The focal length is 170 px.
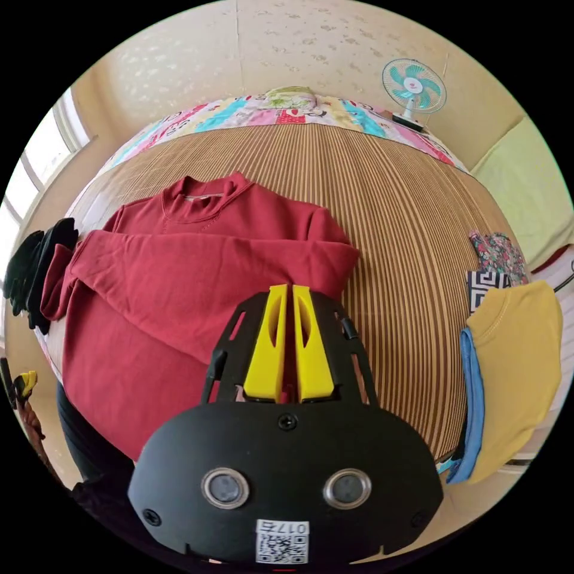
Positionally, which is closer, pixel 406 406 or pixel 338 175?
pixel 406 406

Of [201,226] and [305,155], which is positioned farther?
[305,155]

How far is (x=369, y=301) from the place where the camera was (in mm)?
216

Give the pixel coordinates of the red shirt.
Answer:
[179,287]

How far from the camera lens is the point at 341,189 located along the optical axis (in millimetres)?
293

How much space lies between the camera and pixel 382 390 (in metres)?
0.176

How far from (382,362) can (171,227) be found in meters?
0.383

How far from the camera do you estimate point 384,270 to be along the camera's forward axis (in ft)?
0.761

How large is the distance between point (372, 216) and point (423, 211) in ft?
0.515

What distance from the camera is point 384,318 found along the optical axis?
0.682ft

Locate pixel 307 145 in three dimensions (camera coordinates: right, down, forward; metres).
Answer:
(0.056, -0.415, 0.364)

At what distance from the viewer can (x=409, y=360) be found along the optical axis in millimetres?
187

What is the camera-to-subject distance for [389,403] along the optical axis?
0.554 feet

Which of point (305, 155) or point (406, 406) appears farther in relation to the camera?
point (305, 155)

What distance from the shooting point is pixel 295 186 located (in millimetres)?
294

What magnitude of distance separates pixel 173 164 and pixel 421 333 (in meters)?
0.739

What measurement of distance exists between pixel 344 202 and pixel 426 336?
27.0 cm

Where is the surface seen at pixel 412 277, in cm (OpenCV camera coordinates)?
(20.2, -2.6, 22.8)
